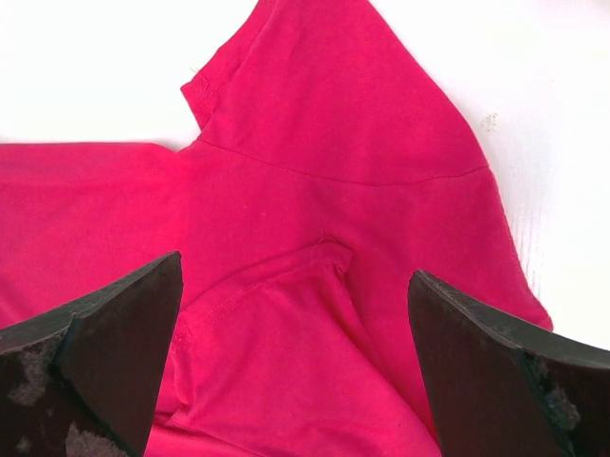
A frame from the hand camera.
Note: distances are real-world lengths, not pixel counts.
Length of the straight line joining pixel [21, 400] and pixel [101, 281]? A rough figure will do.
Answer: ~290 mm
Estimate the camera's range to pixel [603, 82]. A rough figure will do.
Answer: ~250 mm
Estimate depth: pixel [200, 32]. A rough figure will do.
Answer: ~315 mm
